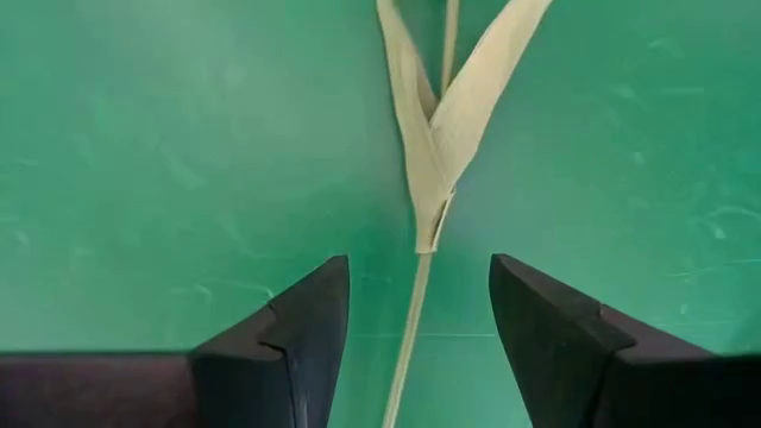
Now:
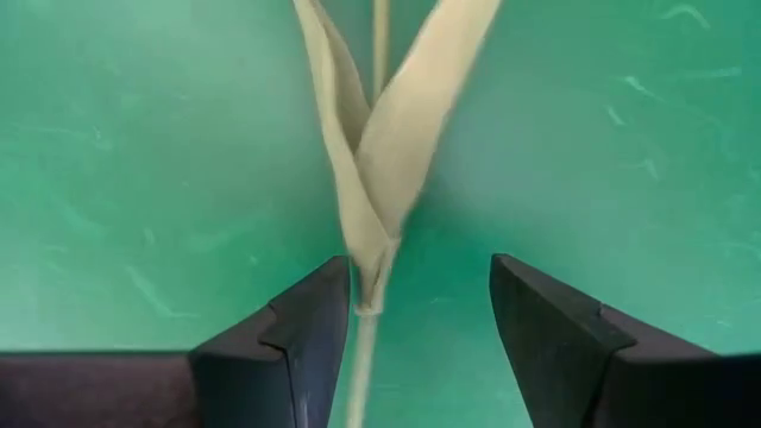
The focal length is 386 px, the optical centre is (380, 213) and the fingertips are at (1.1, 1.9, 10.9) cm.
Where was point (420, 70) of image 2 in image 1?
[482, 65]
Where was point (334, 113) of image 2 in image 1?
[414, 92]
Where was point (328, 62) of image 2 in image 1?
[409, 57]
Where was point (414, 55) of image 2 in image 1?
[475, 56]
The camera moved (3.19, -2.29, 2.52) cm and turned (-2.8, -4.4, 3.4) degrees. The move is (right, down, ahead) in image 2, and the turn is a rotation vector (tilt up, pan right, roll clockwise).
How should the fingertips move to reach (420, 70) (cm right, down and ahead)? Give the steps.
Same point in image 1: (482, 65)
Lens distortion: small
Without the rotation = (482, 65) rotated by (2.8, 4.4, -3.4) degrees = (507, 32)
Disparity in x = 507 − 420 = 87 px
Pixels from centre = 507 − 380 = 127 px
Depth = (focal length × move right − pixels from centre × move ahead) ÷ disparity = (386 × 3.19 − 127 × 2.52) ÷ 87 = (1231.34 − 320.04) ÷ 87 = 911.3 ÷ 87 = 10.5 cm
Right of the camera = (x − centre x) × depth ÷ focal length = (420 − 380) × 10.5 ÷ 386 = 1.1 cm
Down from the camera = (y − centre y) × depth ÷ focal length = (70 − 213) × 10.5 ÷ 386 = -3.9 cm
From the fingertips = (right, down, depth) − fingertips = (1.1, -3.9, 10.5) − (1.1, 1.9, 10.9) = (0.0, -5.8, -0.4) cm
Is that point where the fingertips would close? no
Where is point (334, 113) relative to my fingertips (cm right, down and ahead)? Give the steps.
Same point in image 1: (414, 92)
Lens distortion: small
Without the rotation = (414, 92) rotated by (2.8, 4.4, -3.4) degrees = (437, 67)
Disparity in x = 437 − 334 = 103 px
Pixels from centre = 437 − 380 = 57 px
Depth = (focal length × move right − pixels from centre × move ahead) ÷ disparity = (386 × 3.19 − 57 × 2.52) ÷ 103 = (1231.34 − 143.64) ÷ 103 = 1087.7 ÷ 103 = 10.6 cm
Right of the camera = (x − centre x) × depth ÷ focal length = (334 − 380) × 10.6 ÷ 386 = -1.3 cm
Down from the camera = (y − centre y) × depth ÷ focal length = (113 − 213) × 10.6 ÷ 386 = -2.7 cm
From the fingertips = (right, down, depth) − fingertips = (-1.3, -2.7, 10.6) − (1.1, 1.9, 10.9) = (-2.4, -4.6, -0.3) cm
Is that point where the fingertips would close? no
